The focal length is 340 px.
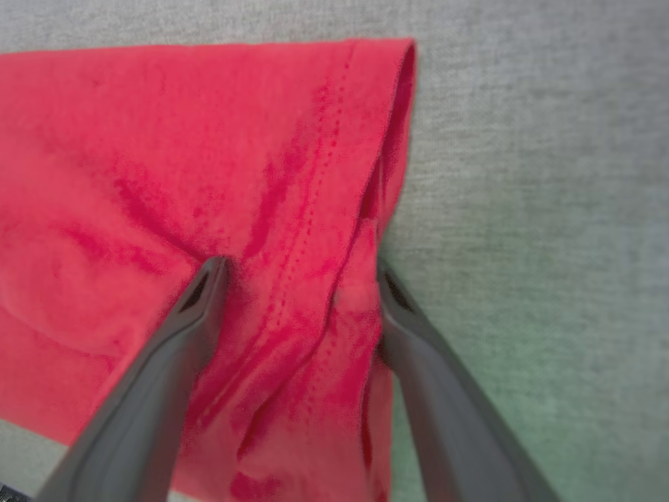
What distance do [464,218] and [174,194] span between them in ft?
0.278

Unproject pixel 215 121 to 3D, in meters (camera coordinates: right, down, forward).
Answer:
(-0.036, -0.039, 0.099)

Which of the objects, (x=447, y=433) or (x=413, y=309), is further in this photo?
(x=413, y=309)

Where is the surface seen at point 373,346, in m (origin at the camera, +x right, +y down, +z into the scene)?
(0.010, 0.024, 0.090)

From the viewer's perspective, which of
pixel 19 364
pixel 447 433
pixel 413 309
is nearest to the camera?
pixel 447 433

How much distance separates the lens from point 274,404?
0.322 feet

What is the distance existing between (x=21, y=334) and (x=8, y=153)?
0.073 metres

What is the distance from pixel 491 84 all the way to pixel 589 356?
70mm

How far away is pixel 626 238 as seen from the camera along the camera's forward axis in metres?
0.086

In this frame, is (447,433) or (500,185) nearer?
(447,433)

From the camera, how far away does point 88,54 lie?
11.0 centimetres

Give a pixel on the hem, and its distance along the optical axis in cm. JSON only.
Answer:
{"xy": [334, 139], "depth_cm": 9.0}

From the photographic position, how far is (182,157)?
0.335 feet

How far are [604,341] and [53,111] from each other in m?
0.183

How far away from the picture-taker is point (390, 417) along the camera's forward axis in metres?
0.097

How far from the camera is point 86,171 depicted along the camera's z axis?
10.9 cm

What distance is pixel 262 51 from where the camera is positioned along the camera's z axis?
0.096 m

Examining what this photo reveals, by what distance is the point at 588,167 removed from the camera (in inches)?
3.41
